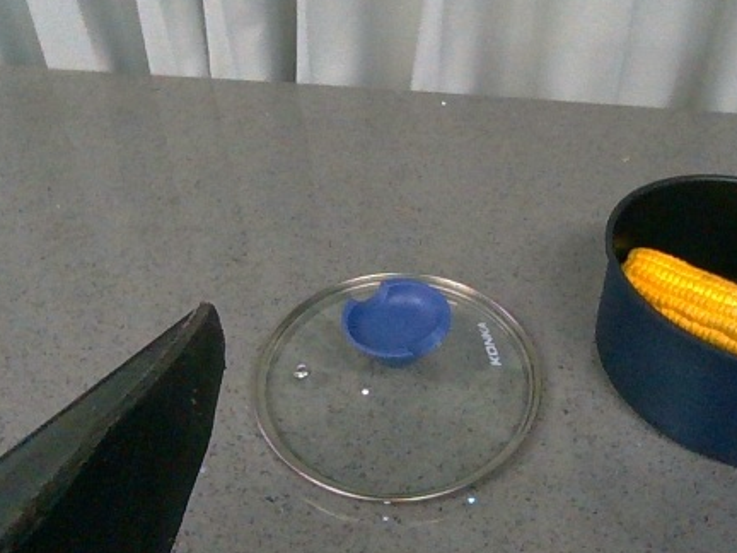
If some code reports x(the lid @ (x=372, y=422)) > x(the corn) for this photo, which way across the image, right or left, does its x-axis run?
left
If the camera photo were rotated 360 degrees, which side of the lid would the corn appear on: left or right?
right
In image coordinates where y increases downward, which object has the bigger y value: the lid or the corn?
the lid
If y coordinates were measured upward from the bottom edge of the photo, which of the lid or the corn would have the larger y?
the corn
